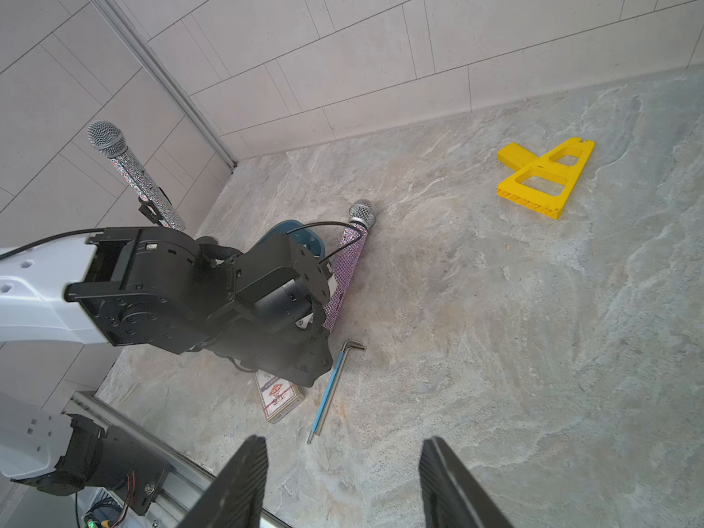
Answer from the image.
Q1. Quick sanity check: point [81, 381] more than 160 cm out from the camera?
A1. No

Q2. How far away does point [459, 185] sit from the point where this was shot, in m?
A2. 0.521

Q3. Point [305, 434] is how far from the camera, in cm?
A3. 39.7

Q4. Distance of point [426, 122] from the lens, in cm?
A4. 65.2

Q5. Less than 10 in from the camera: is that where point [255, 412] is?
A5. No

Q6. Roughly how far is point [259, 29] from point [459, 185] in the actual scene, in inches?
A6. 21.1

